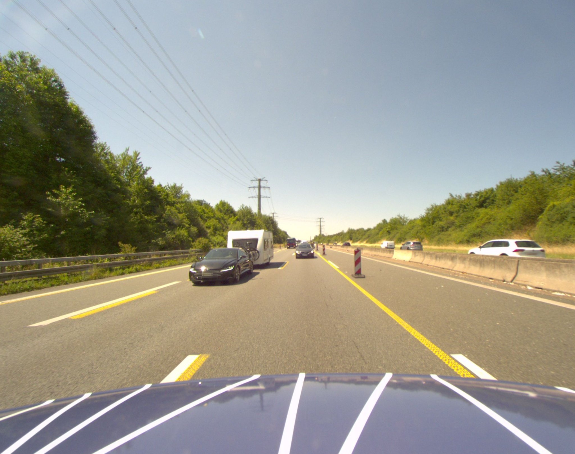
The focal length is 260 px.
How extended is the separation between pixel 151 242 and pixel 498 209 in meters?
51.9

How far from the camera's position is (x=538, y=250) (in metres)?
11.6

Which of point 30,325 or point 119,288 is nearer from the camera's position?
point 30,325

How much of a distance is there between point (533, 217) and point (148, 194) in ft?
169

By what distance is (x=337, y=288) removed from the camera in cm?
890

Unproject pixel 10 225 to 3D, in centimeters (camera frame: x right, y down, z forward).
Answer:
(-1521, -4, 1514)

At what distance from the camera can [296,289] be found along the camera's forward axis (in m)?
9.01

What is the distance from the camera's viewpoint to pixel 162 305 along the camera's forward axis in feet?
24.2

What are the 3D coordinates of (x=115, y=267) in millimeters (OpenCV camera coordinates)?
(-10005, 2407, 15501)

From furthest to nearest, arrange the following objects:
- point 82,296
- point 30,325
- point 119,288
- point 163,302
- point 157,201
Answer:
point 157,201 → point 119,288 → point 82,296 → point 163,302 → point 30,325

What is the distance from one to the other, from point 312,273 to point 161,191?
92.2 feet

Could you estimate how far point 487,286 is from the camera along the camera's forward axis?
8180 mm

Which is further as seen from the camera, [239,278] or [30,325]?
[239,278]

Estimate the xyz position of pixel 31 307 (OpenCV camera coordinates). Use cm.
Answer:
(-756, 242, 792)

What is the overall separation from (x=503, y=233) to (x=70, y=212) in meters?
50.6

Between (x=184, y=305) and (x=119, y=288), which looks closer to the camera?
(x=184, y=305)

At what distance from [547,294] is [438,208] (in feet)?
207

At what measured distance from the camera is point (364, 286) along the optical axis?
906 centimetres

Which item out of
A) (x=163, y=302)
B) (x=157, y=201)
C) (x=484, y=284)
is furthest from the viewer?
(x=157, y=201)

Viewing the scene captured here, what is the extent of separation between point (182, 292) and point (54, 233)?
43.3 feet

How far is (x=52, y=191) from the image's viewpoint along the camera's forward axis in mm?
19677

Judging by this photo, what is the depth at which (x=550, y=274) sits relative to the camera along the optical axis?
6711mm

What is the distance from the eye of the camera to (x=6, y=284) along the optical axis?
10.4 meters
